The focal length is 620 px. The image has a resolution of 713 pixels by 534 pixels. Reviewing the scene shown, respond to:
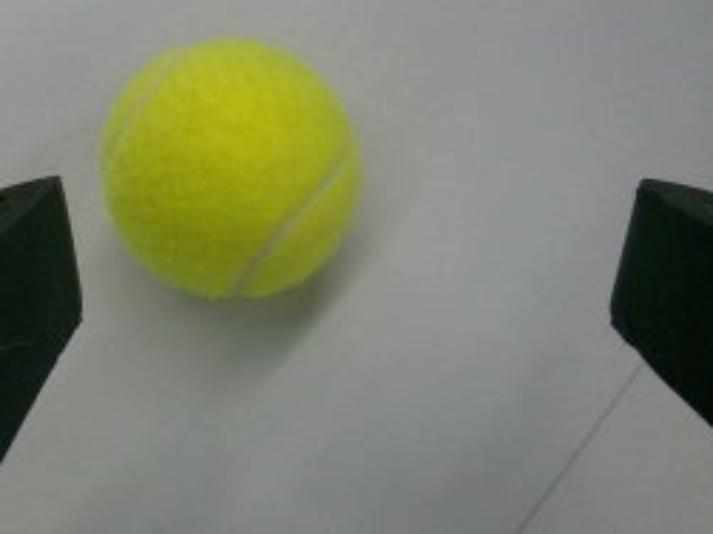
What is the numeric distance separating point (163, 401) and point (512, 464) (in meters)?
0.10

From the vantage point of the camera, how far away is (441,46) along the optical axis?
230 mm

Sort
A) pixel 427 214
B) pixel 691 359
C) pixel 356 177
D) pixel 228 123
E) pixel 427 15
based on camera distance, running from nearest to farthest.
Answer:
pixel 691 359 → pixel 228 123 → pixel 356 177 → pixel 427 214 → pixel 427 15

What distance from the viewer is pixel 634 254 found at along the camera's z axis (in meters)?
0.09

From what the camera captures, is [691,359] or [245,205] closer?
[691,359]

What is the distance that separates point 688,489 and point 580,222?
8.8 centimetres

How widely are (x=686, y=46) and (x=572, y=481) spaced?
17.7 centimetres

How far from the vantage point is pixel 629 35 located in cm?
24.9

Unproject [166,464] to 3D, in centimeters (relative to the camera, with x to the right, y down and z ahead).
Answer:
(-5.2, 5.4, 16.4)

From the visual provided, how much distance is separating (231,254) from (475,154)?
110 millimetres

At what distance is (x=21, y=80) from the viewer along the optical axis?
19.3 centimetres

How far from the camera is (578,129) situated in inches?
9.00

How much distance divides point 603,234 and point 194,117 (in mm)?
147

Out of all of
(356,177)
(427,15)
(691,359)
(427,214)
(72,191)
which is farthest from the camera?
(427,15)

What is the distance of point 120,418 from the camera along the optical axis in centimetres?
16.5

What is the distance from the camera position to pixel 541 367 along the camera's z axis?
0.20m

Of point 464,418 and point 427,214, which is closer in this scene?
point 464,418

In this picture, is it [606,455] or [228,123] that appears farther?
[606,455]

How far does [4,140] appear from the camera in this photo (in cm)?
18.6

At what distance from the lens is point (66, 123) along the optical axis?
19.1 centimetres

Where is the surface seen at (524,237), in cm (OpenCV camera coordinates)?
(5.5, -1.0, 20.9)

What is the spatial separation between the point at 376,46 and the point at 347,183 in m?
0.09

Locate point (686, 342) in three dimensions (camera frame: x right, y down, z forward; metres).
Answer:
(0.043, 0.010, 0.085)
